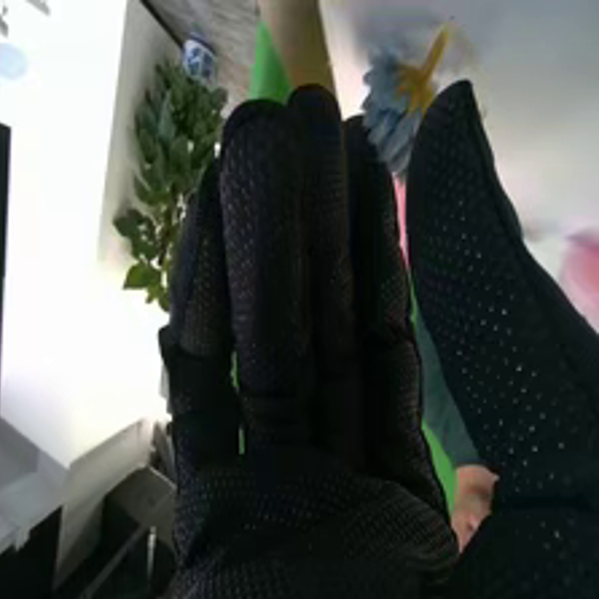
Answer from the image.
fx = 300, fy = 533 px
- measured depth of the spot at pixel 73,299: 86.0 in.
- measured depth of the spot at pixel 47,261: 84.7 in.
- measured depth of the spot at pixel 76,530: 101.2 in.
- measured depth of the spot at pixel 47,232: 83.6 in.
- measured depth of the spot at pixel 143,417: 121.9 in.
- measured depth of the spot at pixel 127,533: 108.2 in.
